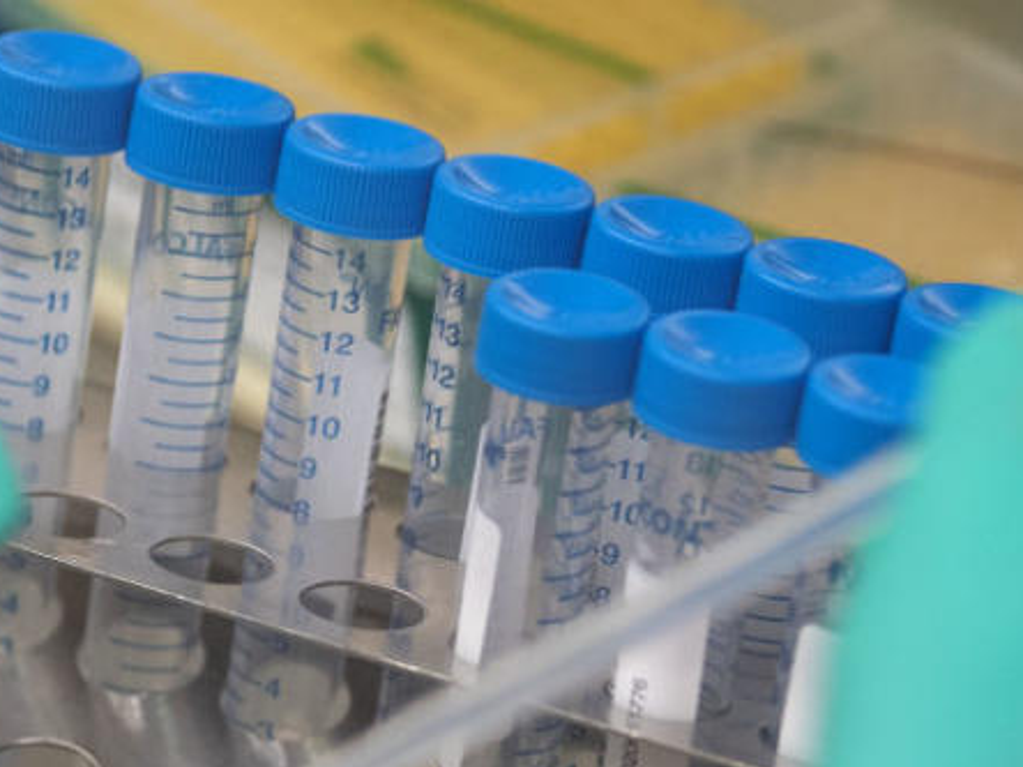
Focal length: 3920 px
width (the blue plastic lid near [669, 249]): 0.024 m
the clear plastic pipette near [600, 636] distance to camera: 0.447 m
